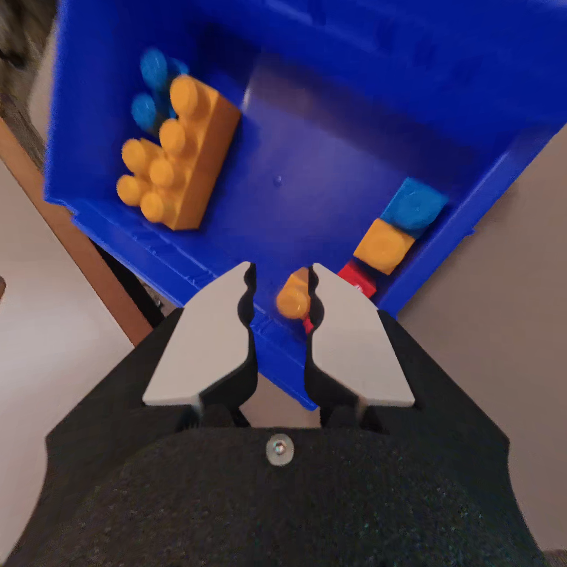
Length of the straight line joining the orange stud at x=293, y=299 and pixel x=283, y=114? 16.9 cm
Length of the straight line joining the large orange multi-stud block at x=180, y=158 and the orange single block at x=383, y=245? 19.0 cm
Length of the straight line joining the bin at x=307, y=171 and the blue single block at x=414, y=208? 11.0 cm
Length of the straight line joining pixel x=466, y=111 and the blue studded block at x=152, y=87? 23.0 cm
